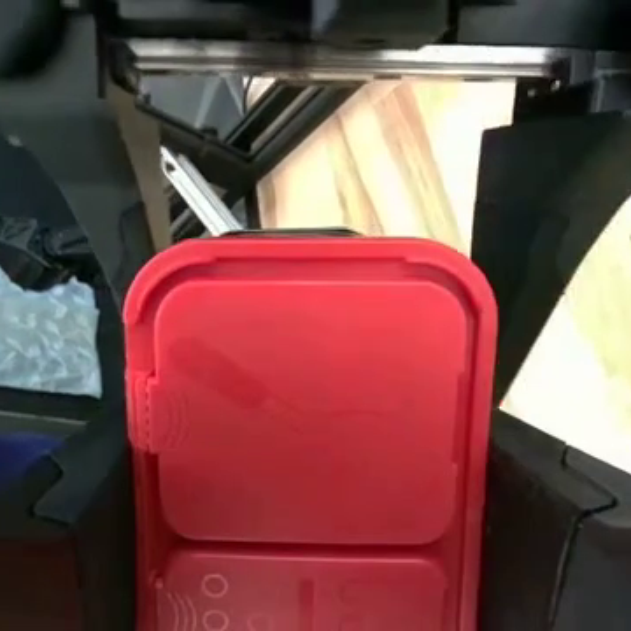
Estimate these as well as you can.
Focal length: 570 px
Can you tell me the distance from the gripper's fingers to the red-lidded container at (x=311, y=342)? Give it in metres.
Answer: 0.042
